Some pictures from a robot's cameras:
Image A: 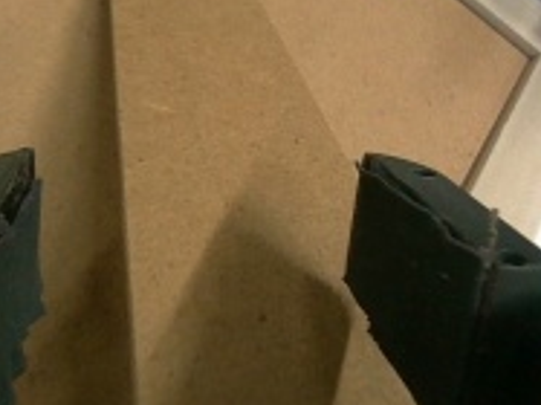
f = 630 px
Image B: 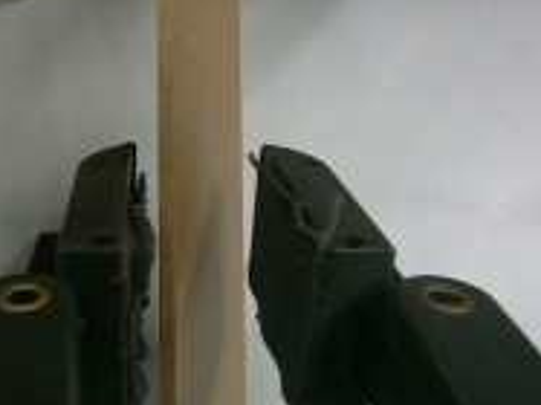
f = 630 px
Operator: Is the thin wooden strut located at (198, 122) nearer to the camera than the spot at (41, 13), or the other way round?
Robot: The thin wooden strut located at (198, 122).
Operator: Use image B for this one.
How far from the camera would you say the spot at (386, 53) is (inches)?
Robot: 8.9 in.
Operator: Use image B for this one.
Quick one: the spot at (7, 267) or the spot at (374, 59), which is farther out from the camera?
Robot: The spot at (374, 59).
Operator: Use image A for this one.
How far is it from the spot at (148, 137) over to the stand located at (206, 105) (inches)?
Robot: 0.7 in.
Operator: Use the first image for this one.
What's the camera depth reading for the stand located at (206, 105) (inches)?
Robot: 5.4 in.
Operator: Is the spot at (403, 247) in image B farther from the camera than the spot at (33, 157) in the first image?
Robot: Yes.
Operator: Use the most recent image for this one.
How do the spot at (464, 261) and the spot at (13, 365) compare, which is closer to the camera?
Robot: The spot at (13, 365).
